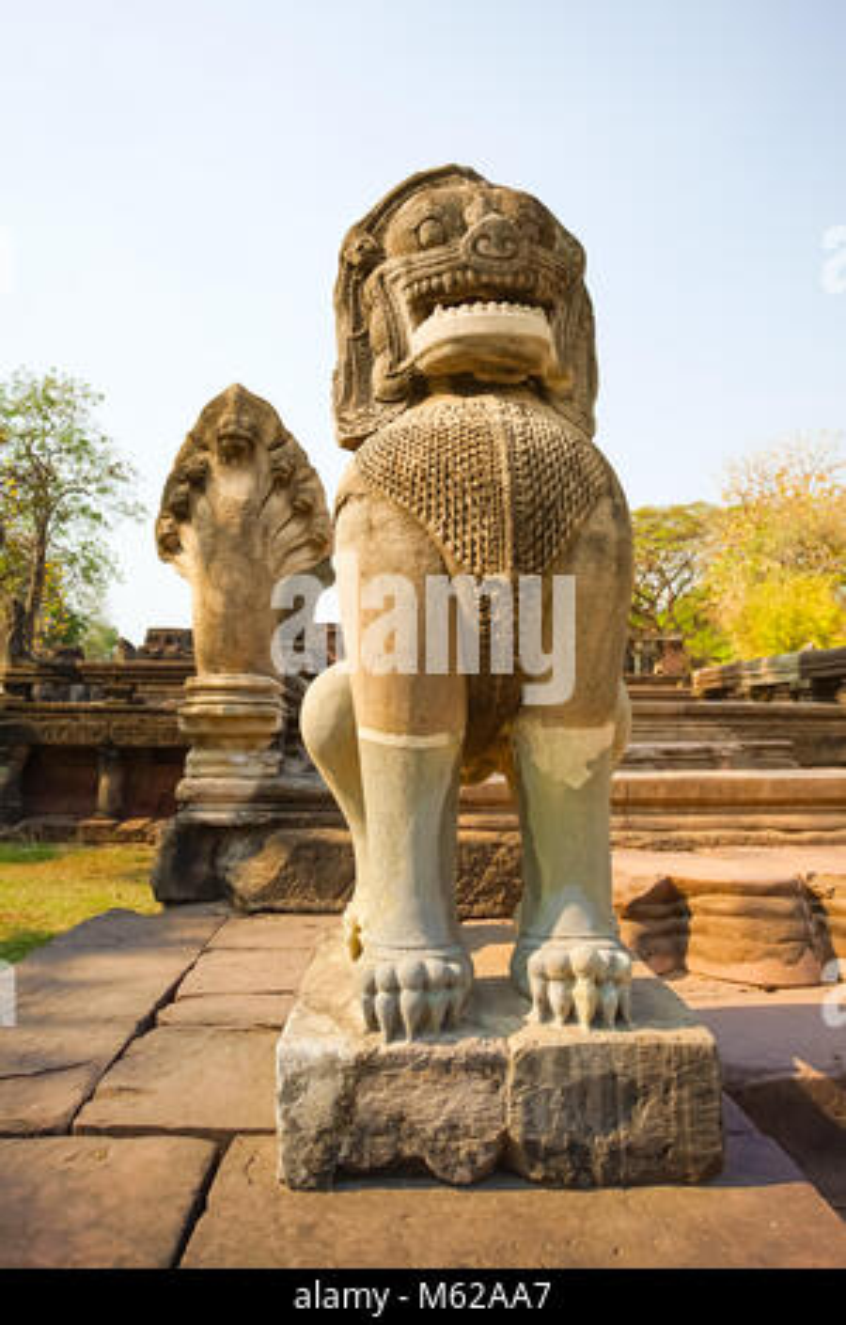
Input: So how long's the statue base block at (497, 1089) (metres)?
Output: Approx. 0.74m.
